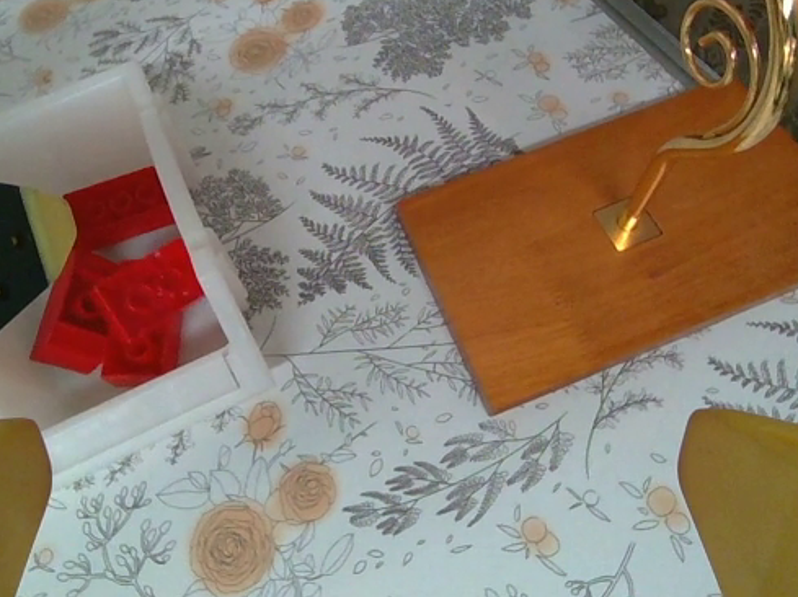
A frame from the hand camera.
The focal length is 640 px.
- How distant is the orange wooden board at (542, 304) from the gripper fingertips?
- 23.7 centimetres
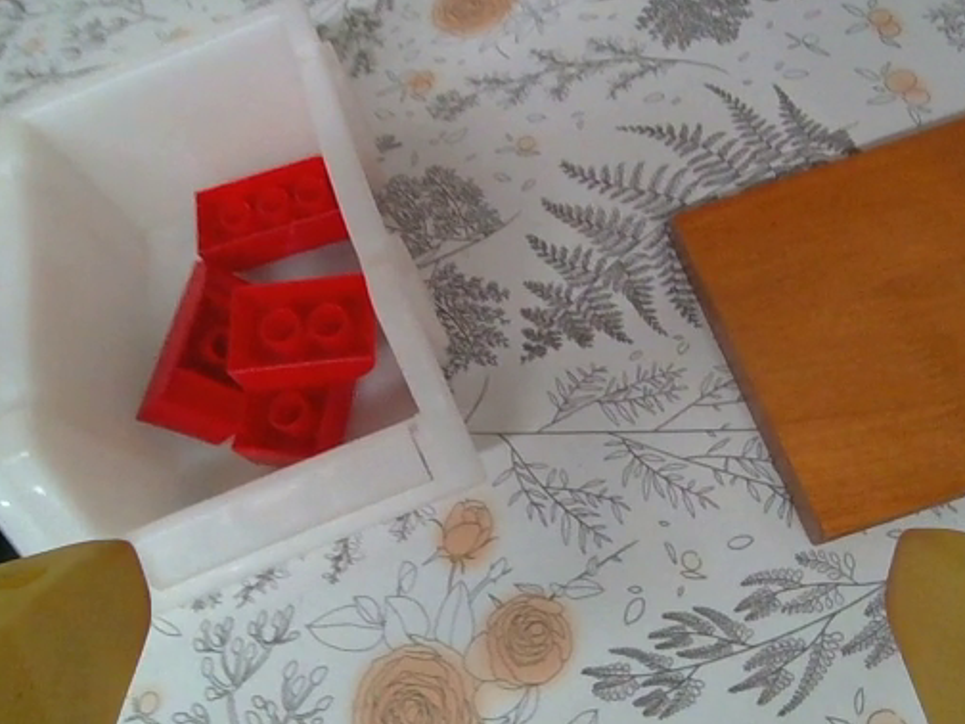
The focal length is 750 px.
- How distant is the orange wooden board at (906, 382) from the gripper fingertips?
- 18.6 centimetres
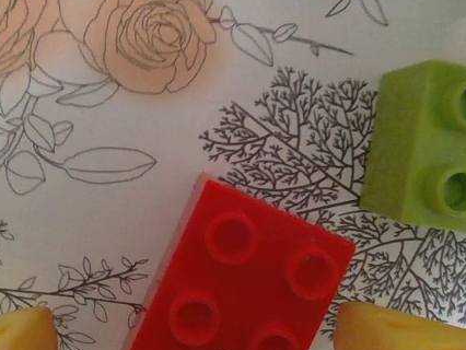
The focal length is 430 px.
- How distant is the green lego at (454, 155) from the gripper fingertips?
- 6.2 centimetres
